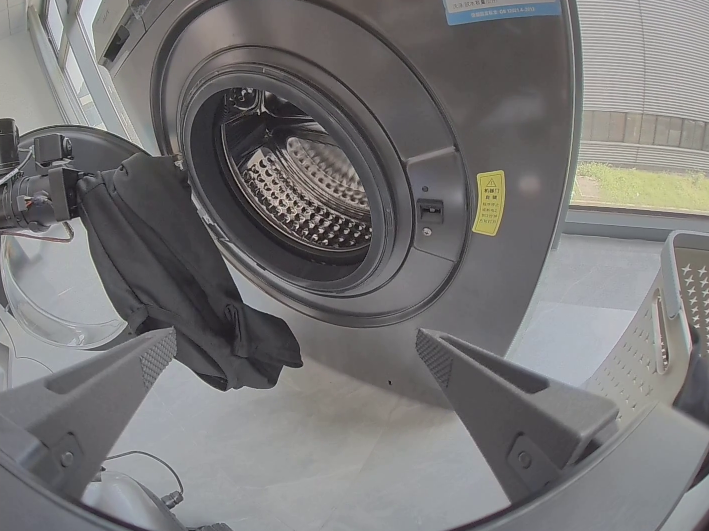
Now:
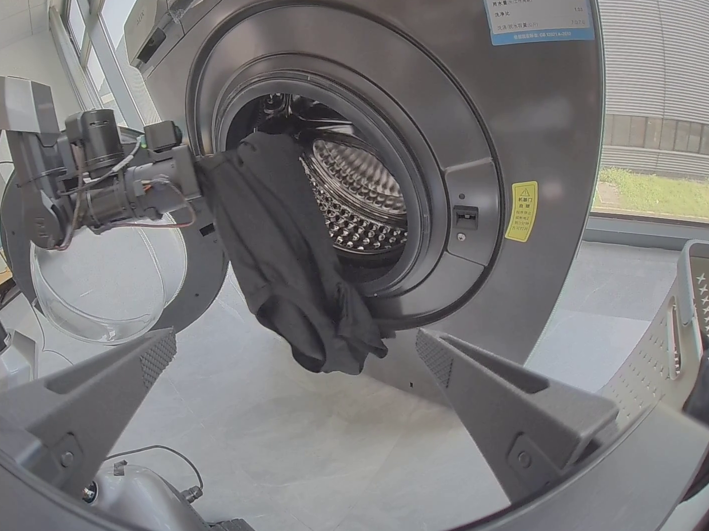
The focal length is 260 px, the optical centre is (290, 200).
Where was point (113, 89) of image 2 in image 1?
[91, 90]
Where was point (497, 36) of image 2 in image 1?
[453, 15]
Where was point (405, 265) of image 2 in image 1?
[372, 262]
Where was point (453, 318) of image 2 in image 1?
[426, 315]
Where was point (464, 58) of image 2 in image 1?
[420, 42]
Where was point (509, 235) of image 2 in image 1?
[477, 228]
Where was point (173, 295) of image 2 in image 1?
hidden
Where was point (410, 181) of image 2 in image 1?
[371, 175]
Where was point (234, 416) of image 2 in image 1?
[214, 419]
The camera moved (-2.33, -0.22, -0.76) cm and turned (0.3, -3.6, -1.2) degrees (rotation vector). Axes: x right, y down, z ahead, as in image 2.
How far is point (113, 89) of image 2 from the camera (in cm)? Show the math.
Match in image 1: (91, 90)
Lens distortion: too large to triangulate
Depth ≈ 210.2 cm
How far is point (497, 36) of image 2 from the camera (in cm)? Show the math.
Match in image 1: (453, 15)
Lens distortion: too large to triangulate
Depth ≈ 11.3 cm
